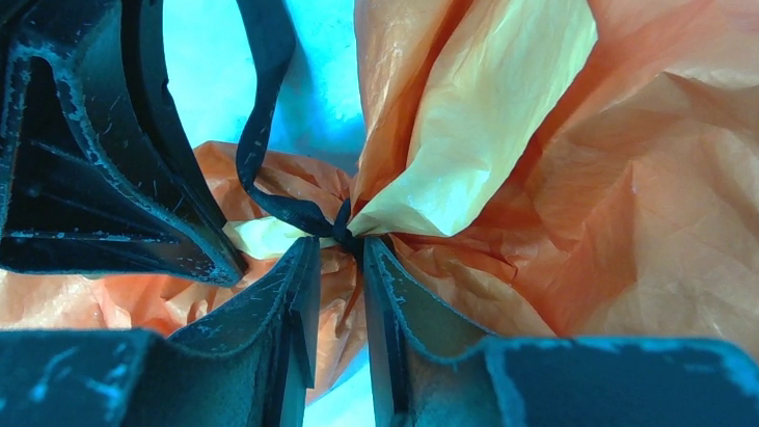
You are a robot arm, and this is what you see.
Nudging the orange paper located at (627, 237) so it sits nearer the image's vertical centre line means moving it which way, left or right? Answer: left
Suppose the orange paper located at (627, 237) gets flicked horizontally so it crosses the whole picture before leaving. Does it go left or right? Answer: left
